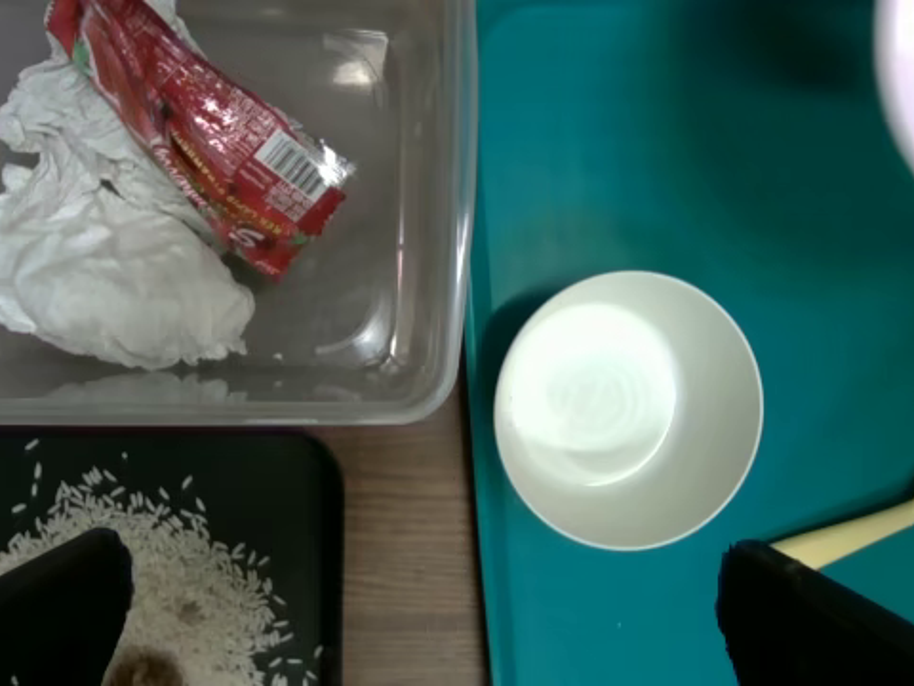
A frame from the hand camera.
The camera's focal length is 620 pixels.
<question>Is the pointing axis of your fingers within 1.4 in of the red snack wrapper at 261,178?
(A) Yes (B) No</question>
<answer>(B)</answer>
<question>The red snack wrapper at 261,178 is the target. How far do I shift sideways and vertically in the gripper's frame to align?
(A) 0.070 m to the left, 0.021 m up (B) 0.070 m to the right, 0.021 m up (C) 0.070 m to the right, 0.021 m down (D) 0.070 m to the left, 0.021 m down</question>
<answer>(A)</answer>
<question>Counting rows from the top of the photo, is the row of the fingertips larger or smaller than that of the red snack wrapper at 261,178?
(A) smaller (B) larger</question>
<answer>(B)</answer>
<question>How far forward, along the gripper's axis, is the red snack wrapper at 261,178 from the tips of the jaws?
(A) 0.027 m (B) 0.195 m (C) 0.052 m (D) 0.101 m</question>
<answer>(B)</answer>
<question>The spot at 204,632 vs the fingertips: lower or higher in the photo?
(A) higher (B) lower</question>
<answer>(B)</answer>
